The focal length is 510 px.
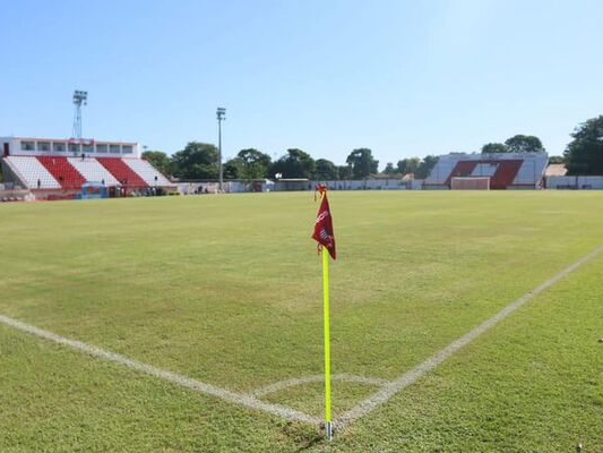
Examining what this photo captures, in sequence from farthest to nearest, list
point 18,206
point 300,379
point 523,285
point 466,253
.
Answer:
point 18,206
point 466,253
point 523,285
point 300,379

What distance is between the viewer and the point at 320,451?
3.22 meters

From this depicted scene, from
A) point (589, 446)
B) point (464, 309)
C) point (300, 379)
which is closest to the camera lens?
point (589, 446)

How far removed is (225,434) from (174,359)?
1.58 metres

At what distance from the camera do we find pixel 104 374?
4.47 meters

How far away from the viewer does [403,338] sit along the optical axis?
536cm

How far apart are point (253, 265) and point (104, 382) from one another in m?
5.78

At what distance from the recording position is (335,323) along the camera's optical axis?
5988 millimetres

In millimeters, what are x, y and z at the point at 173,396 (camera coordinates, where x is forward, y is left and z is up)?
(3988, 1001, -1332)

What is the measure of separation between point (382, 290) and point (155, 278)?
3911mm

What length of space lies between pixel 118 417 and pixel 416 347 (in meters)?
2.85

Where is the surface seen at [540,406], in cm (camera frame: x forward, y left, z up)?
(374, -173, -130)

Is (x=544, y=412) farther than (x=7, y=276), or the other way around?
(x=7, y=276)

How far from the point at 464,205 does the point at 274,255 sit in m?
22.4

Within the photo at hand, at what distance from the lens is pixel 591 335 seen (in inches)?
208

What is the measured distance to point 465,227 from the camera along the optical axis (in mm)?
17156

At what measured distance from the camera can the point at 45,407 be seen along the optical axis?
383cm

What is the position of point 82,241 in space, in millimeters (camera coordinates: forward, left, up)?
(14173, 6123, -427)

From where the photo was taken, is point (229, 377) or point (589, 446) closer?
point (589, 446)

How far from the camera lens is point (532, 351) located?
4873 millimetres

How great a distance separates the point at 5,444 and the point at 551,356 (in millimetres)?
4469

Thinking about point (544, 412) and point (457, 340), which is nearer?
point (544, 412)

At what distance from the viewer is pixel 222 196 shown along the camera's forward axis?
59230 mm
